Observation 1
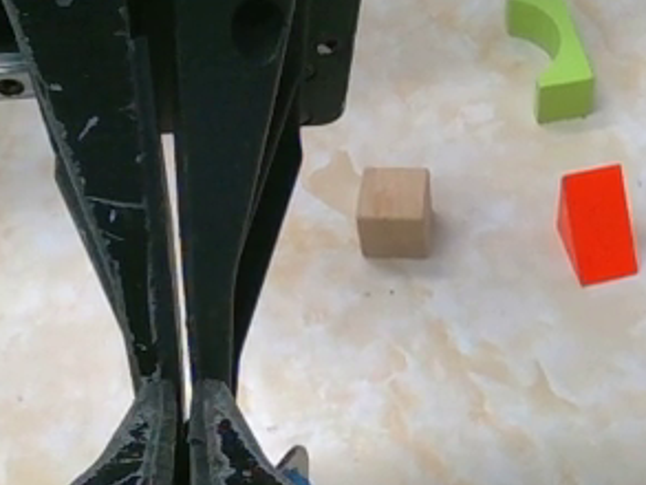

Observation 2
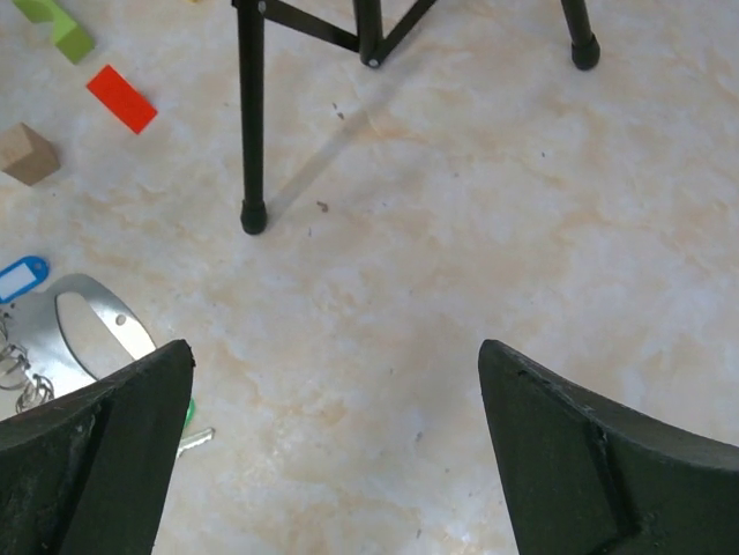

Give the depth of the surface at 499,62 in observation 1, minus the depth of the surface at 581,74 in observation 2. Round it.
14 cm.
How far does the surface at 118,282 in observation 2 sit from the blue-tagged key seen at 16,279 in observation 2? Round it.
About 8 cm.
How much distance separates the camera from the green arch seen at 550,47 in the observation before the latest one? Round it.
About 51 cm.
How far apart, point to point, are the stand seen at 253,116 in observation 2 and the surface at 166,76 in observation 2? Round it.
About 18 cm.
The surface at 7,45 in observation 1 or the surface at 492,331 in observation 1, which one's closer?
The surface at 7,45 in observation 1.
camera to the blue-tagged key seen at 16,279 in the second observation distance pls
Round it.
About 36 cm.
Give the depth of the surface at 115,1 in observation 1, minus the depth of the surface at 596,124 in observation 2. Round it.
-23 cm.
